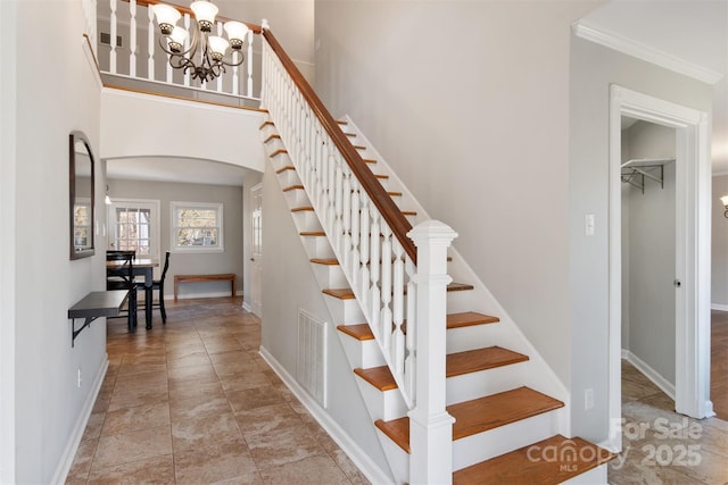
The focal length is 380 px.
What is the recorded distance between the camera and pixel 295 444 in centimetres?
231

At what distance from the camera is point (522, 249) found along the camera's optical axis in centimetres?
230

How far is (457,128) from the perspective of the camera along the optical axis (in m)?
2.79

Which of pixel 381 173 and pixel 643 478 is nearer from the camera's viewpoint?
pixel 643 478

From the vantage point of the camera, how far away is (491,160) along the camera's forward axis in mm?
2498

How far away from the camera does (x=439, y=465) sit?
162 cm

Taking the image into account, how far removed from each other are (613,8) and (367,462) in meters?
2.65

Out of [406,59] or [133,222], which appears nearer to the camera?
[406,59]

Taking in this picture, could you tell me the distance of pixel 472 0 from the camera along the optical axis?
8.68 ft

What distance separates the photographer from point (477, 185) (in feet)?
8.60

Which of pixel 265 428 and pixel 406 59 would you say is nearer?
pixel 265 428

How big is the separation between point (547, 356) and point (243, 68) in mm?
6445

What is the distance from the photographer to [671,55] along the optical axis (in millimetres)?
2330

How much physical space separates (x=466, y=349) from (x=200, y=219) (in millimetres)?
7085

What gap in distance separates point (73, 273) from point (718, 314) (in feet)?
29.9

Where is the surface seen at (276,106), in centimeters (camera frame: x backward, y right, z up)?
(-371, -84, 133)

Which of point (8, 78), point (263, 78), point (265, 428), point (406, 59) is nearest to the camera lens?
point (8, 78)

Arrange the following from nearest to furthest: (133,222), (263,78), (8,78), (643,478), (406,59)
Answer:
(8,78), (643,478), (406,59), (263,78), (133,222)

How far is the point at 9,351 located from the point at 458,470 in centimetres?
183

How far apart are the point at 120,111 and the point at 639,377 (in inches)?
205

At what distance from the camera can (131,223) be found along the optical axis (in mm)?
7477

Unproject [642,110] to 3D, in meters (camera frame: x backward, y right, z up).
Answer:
(-2.33, 1.70, 0.80)

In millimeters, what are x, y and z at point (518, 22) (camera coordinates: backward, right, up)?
(-2320, 935, 1339)
